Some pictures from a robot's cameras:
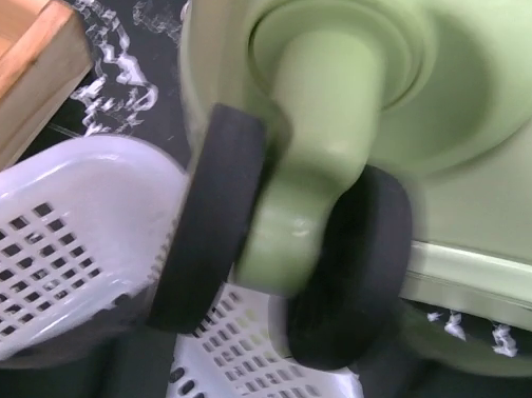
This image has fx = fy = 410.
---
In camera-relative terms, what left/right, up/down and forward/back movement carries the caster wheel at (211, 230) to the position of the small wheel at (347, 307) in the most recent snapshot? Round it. 3 centimetres to the right, 2 centimetres down, 1 centimetre forward
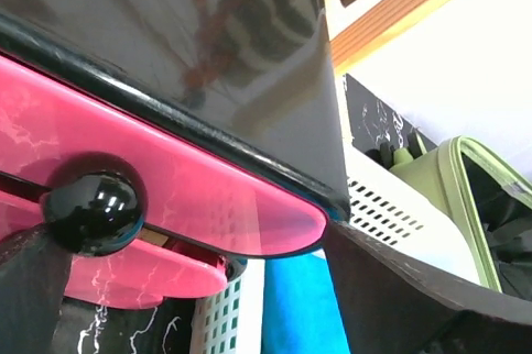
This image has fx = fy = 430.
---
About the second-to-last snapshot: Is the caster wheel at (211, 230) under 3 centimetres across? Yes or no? yes
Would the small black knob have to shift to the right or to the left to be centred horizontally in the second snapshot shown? right
